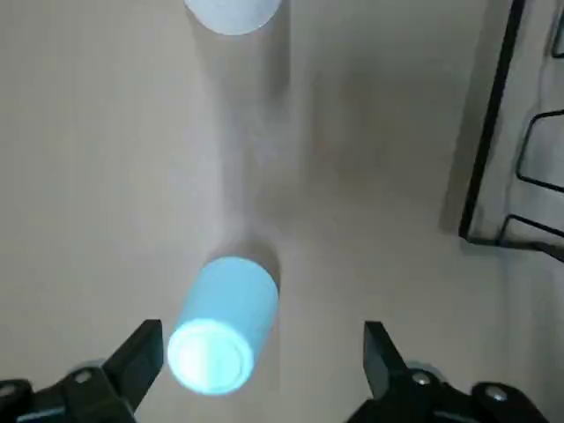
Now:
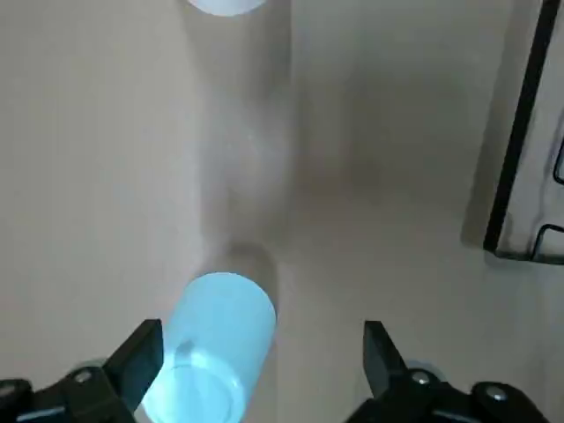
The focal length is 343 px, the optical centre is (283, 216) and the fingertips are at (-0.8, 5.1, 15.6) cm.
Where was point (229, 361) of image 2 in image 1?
[239, 330]
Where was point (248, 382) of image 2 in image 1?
[255, 346]
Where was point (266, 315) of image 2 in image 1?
[270, 293]
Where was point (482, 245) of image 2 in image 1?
[457, 232]
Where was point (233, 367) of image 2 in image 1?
[242, 334]
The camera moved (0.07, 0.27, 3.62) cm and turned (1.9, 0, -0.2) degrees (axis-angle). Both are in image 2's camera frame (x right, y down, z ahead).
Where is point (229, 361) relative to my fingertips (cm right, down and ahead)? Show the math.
Match in image 1: (239, 330)
Lens distortion: small, but the point shifts too little to triangulate reliably
Estimated depth ≈ 17.4 cm
Right of the camera = (x - centre x) * depth / focal length = (229 - 283) * 17.4 / 343 = -2.7 cm
Down from the camera = (y - centre y) * depth / focal length = (361 - 216) * 17.4 / 343 = 7.4 cm
From the fingertips = (right, down, depth) - fingertips = (-2.7, 7.4, 17.4) - (-0.8, 5.1, 15.6) = (-1.9, 2.3, 1.8) cm
Between the fingers? no
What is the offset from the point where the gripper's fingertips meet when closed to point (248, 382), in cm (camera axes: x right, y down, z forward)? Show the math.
Match in image 1: (255, 346)
Lens distortion: small
Without the rotation = (255, 346) rotated by (-1.9, 0, 0.2) degrees = (254, 359)
Shift in y = 359 - 382 = -23 px
Pixels from centre = 359 - 216 = 143 px
Depth = (focal length * move down - pixels from centre * move ahead) / shift = (343 * 0.27 - 143 * 3.62) / (-23) = (92.61 - 517.66) / (-23) = -425.05 / (-23) = 18.5 cm
Right of the camera = (x - centre x) * depth / focal length = (248 - 283) * 18.5 / 343 = -1.9 cm
Down from the camera = (y - centre y) * depth / focal length = (382 - 216) * 18.5 / 343 = 9.0 cm
From the fingertips = (right, down, depth) - fingertips = (-1.9, 9.0, 18.5) - (-0.8, 5.1, 15.6) = (-1.1, 3.9, 2.9) cm
Between the fingers? no
